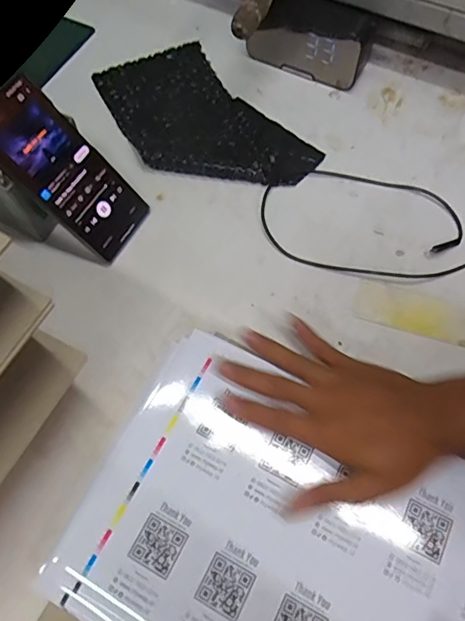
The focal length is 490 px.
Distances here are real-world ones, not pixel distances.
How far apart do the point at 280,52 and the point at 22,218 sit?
1.151ft

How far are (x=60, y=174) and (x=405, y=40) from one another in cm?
45.4

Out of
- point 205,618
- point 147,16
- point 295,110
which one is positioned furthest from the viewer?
point 147,16

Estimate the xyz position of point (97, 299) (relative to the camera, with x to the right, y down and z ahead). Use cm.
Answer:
(-12.5, -1.0, 45.6)

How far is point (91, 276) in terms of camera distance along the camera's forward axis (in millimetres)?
466

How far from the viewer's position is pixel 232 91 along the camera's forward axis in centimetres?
57.3

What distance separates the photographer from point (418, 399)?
1.186 feet

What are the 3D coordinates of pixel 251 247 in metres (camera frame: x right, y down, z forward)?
(0.018, -0.062, 0.482)

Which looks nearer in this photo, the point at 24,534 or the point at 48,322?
the point at 24,534

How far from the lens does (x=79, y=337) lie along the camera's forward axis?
0.440m

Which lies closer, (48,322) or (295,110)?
(48,322)

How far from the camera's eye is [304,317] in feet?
1.462

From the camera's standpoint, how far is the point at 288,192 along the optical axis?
50.1 centimetres

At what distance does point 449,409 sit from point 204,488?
18.8 cm

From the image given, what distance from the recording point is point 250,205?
1.651 feet

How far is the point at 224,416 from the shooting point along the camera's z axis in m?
0.385

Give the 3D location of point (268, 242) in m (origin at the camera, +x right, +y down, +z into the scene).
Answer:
(0.035, -0.067, 0.480)

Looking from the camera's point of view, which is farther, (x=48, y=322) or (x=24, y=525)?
(x=48, y=322)

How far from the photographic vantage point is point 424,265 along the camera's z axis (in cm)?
46.3

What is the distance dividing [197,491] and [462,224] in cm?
35.8

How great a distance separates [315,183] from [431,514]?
0.322 m

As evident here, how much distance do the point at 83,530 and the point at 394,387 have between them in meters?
0.255

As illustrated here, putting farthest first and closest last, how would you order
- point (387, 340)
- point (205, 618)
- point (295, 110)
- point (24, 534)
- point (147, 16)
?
point (147, 16), point (295, 110), point (387, 340), point (24, 534), point (205, 618)
